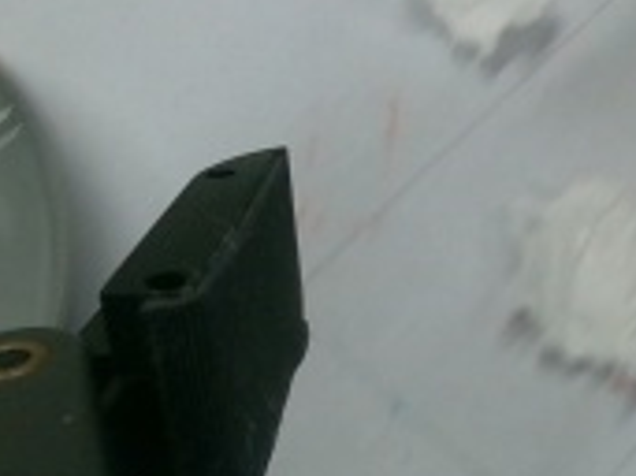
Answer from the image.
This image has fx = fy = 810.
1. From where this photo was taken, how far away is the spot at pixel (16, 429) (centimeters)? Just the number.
7.2
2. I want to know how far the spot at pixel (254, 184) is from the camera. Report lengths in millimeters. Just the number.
102
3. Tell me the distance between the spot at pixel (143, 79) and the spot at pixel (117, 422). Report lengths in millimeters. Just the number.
197
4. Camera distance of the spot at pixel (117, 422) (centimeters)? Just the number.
8.2
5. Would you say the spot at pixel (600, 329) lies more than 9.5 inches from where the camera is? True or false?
false
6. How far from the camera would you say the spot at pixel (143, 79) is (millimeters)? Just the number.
264
